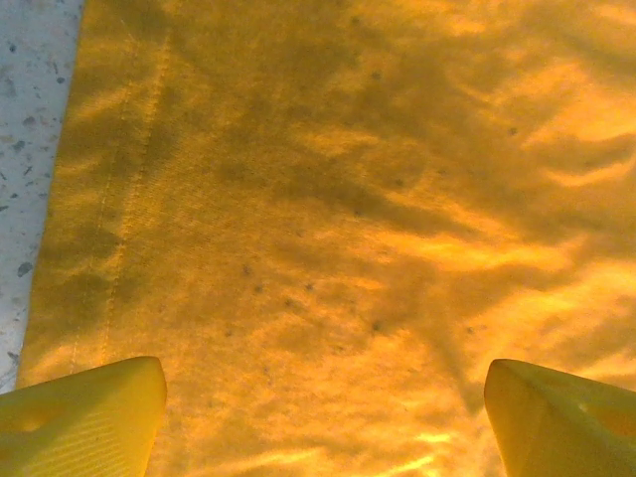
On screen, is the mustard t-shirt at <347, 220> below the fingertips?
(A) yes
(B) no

(B)

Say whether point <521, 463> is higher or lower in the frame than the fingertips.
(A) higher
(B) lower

(B)

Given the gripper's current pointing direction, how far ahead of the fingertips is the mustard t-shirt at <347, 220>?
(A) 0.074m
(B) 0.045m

(B)

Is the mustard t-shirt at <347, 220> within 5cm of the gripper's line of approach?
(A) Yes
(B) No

(A)

